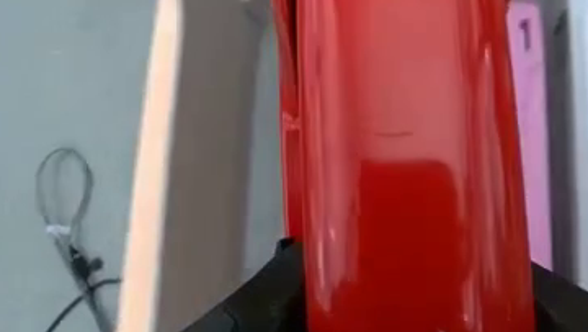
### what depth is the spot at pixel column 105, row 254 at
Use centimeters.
Estimated at 112.1cm.

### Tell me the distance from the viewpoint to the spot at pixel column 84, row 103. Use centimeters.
117.8cm or so.

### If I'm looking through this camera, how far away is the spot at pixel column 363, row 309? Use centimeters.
Around 6.1cm.

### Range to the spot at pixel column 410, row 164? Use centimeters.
Depth: 6.1cm.

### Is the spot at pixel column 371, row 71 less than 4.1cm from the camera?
no

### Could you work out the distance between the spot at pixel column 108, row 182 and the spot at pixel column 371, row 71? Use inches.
It's about 45.2in.

